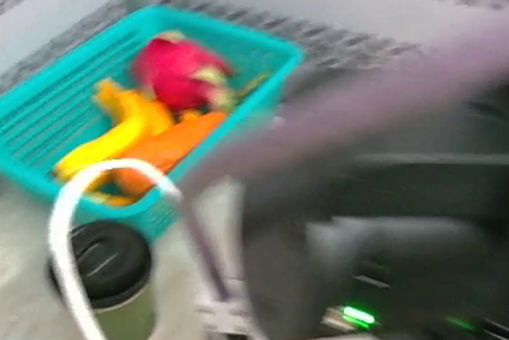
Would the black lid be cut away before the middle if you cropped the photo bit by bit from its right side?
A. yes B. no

B.

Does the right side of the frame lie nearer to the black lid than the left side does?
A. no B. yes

A.

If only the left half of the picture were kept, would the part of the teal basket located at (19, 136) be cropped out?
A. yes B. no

B.

